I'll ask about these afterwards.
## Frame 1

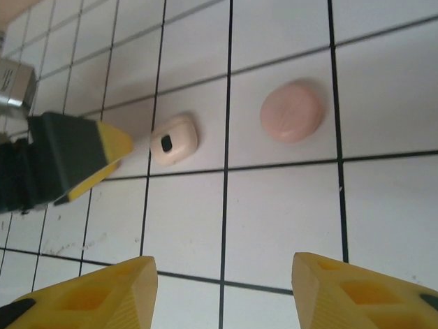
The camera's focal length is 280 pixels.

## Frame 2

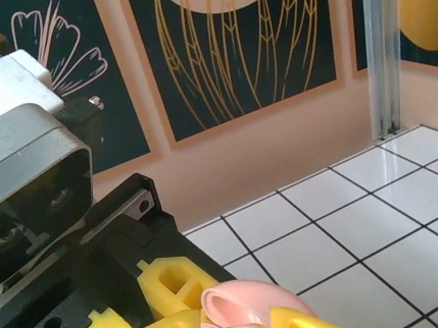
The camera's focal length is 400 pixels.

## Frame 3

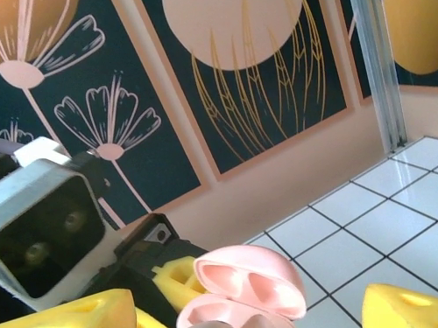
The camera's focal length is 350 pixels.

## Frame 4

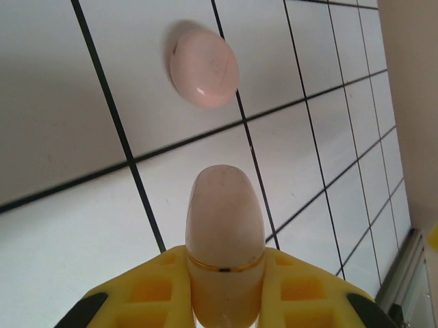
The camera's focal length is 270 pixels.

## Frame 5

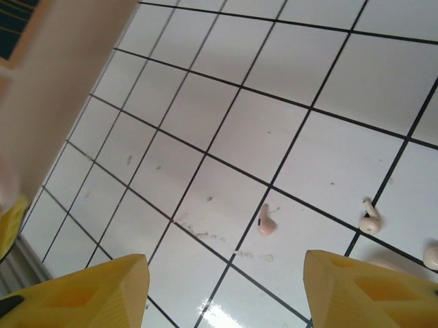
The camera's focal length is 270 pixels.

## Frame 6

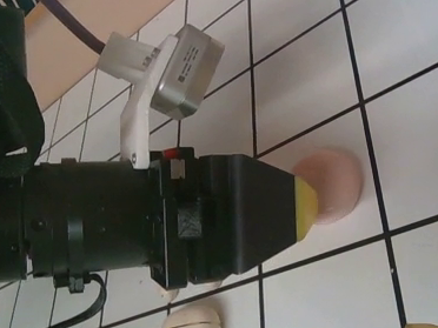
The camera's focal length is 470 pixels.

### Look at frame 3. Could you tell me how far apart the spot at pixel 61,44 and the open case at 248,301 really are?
Measured in 3D, the distance from the spot at pixel 61,44 to the open case at 248,301 is 53.7 centimeters.

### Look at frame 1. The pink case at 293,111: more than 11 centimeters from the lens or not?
yep

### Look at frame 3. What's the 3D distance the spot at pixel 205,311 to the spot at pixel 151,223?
Going straight from the spot at pixel 205,311 to the spot at pixel 151,223 covers 8.1 centimeters.

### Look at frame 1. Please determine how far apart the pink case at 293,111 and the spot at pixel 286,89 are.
The vector from the pink case at 293,111 to the spot at pixel 286,89 has a length of 2.2 centimeters.

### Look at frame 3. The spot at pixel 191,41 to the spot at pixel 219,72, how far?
The actual distance between the spot at pixel 191,41 and the spot at pixel 219,72 is close to 7.2 centimeters.

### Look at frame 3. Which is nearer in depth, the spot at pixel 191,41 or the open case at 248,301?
When the spot at pixel 191,41 and the open case at 248,301 are compared by distance to the camera, the closer is the open case at 248,301.

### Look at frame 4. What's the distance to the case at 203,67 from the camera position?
The camera is separated from the case at 203,67 by 16.2 centimeters.

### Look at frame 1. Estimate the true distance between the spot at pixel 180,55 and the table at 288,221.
In the real scene, the spot at pixel 180,55 and the table at 288,221 are separated by 22.8 centimeters, point to point.

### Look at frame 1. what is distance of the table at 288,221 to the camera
The camera sees the table at 288,221 at a depth of 22.2 centimeters.

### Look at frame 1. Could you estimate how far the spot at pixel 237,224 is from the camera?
The spot at pixel 237,224 appears at a camera distance of 24.4 centimeters.

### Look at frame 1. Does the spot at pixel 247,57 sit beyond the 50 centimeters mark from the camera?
nope

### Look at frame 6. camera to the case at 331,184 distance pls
Seen from the camera, the case at 331,184 lies at a depth of 28.7 centimeters.

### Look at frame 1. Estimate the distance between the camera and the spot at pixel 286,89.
The spot at pixel 286,89 sits 22.7 centimeters from the camera.

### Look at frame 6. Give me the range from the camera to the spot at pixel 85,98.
In camera coordinates, the spot at pixel 85,98 has a depth of 70.3 centimeters.

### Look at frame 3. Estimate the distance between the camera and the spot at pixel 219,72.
From the lens, the spot at pixel 219,72 is about 62.9 centimeters away.

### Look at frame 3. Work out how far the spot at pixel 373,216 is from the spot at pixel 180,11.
The distance separating the spot at pixel 373,216 and the spot at pixel 180,11 is roughly 46.5 centimeters.

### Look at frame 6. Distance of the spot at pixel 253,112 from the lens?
Measured from the camera, the spot at pixel 253,112 is 40.4 centimeters away.

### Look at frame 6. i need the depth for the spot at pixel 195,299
The distance from the camera to the spot at pixel 195,299 is 36.6 centimeters.

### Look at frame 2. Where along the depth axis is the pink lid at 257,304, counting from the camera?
The z-distance from the camera to the pink lid at 257,304 is 12.0 centimeters.

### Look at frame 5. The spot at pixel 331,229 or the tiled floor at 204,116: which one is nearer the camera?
Of the two, the spot at pixel 331,229 and the tiled floor at 204,116, the one nearest the camera is the spot at pixel 331,229.

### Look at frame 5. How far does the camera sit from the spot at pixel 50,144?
Measured from the camera, the spot at pixel 50,144 is 56.5 centimeters away.

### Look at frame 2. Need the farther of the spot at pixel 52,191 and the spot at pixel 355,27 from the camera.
Out of the spot at pixel 52,191 and the spot at pixel 355,27, the one further from the camera is the spot at pixel 355,27.

